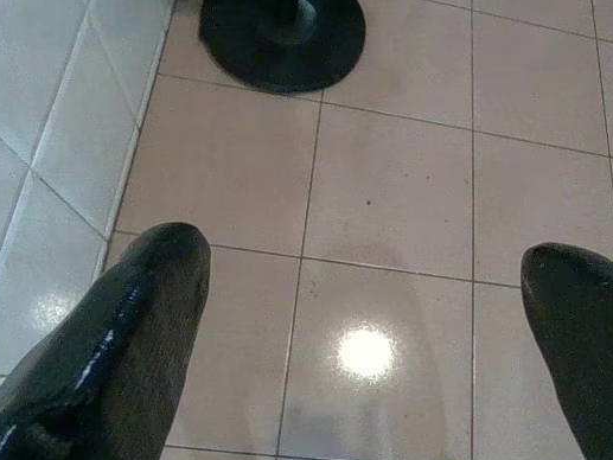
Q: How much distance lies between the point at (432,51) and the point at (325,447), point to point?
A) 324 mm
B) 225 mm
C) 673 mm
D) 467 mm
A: C) 673 mm
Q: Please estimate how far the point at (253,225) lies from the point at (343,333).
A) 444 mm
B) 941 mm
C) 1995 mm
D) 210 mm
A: D) 210 mm
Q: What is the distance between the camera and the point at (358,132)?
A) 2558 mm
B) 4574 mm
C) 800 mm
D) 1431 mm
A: C) 800 mm
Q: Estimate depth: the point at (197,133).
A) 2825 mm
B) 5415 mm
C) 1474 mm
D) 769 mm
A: D) 769 mm
